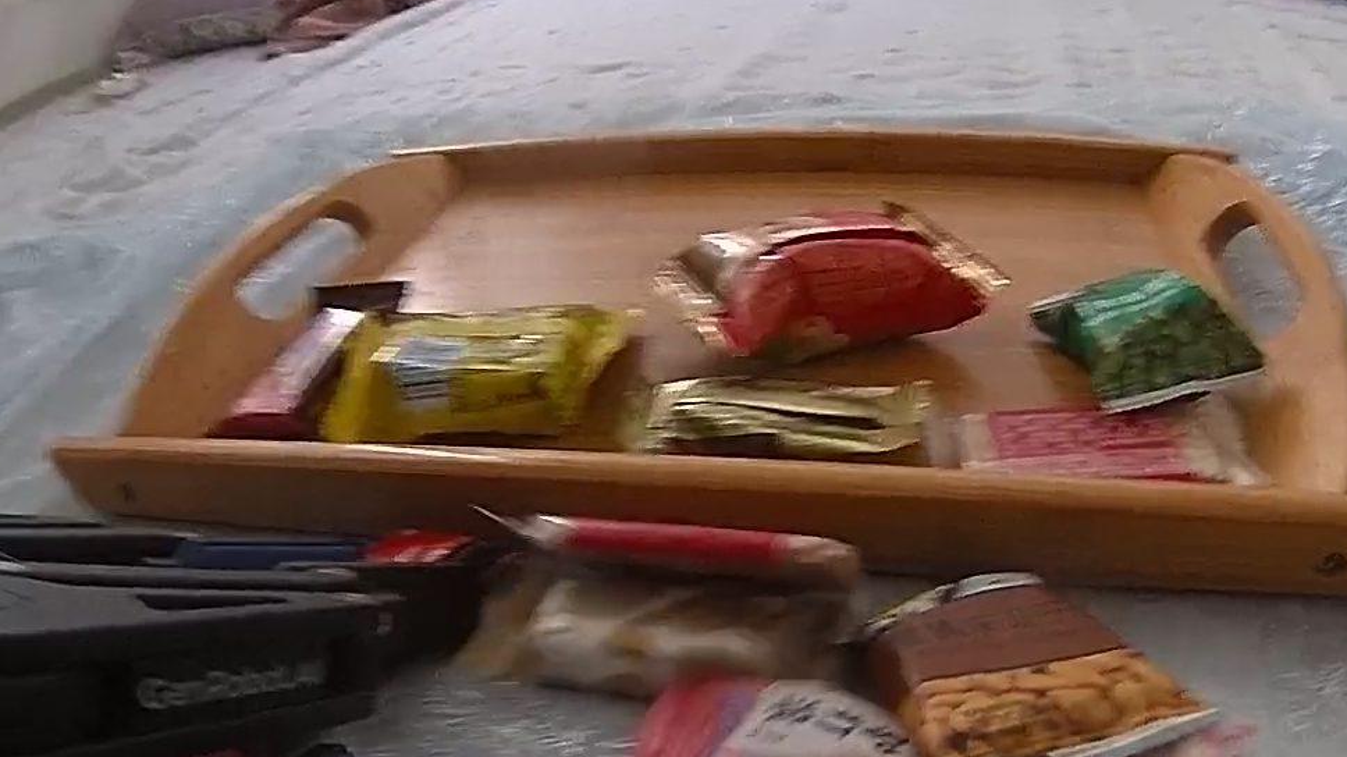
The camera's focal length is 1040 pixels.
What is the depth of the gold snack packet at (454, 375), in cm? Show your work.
Real span ~ 7.3 cm
Edge pixels: (338, 381), (604, 368)
Apparent span = sqrt((604 - 338)**2 + (381 - 368)**2) = 266 px
Distance = focal length * real span / apparent span = 1040 * 7.3 / 266 = 28.5 cm
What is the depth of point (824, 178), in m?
0.411
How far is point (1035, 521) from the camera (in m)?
0.207
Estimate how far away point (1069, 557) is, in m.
0.211
